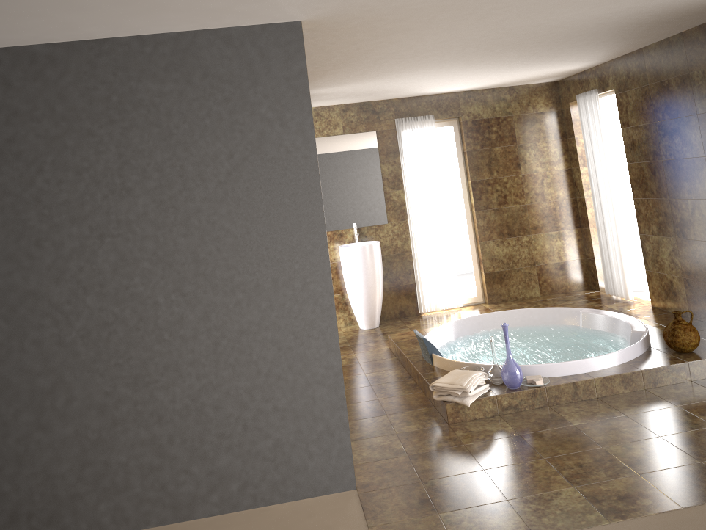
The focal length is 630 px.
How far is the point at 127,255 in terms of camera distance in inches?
132

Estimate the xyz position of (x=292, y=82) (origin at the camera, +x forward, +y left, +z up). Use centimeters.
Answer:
(337, 33, 99)

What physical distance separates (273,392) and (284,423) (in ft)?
0.54

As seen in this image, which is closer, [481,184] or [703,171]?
[703,171]

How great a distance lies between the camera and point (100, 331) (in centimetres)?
339

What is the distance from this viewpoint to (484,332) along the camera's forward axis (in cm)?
608

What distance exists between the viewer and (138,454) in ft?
11.4

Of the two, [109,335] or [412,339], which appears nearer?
[109,335]

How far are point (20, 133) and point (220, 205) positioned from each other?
1.10 m

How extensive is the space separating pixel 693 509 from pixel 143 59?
3.35 metres

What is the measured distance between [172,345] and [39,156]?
3.93 feet

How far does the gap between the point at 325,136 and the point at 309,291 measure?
4.02 metres

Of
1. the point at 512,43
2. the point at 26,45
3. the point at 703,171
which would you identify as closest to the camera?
the point at 26,45

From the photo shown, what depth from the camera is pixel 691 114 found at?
5291mm

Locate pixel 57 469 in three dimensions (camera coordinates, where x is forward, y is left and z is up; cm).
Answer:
(343, 146, -98)

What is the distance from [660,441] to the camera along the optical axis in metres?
3.72

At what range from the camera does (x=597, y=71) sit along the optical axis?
6557 mm

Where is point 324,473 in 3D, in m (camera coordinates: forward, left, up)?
(3.61, 0.15, -1.04)

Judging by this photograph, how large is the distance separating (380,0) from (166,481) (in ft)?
8.80

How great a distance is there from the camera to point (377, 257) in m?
7.03

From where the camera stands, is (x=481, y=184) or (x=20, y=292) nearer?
(x=20, y=292)

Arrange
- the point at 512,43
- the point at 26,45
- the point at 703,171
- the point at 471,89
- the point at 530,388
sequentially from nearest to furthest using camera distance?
the point at 26,45, the point at 530,388, the point at 512,43, the point at 703,171, the point at 471,89

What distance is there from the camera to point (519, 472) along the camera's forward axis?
359cm
